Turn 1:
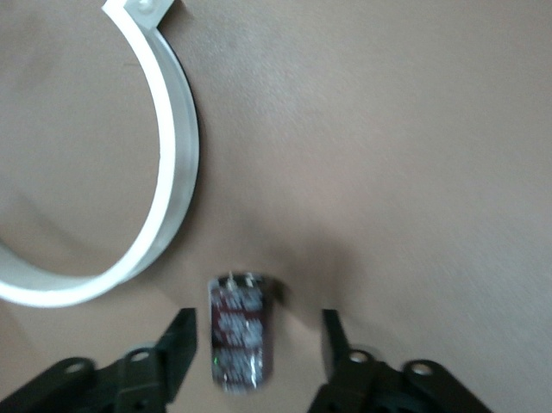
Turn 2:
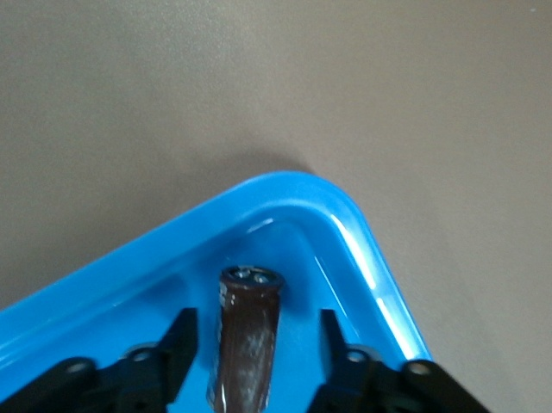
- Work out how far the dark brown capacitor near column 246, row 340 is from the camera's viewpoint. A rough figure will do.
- About 138 millimetres
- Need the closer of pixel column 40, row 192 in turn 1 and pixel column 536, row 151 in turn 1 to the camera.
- Pixel column 536, row 151 in turn 1
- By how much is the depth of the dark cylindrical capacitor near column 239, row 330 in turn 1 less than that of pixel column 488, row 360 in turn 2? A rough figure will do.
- 40 millimetres
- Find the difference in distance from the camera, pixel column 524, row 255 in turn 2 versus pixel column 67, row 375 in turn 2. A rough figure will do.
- About 76 millimetres
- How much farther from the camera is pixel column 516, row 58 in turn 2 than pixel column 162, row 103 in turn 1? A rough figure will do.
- 22 millimetres
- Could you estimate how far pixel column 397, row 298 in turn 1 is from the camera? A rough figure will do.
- About 156 millimetres
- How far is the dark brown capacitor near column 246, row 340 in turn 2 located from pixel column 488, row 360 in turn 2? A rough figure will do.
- About 140 millimetres
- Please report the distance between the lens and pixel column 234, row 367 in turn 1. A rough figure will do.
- About 145 millimetres
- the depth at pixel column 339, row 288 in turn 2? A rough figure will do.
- About 160 millimetres
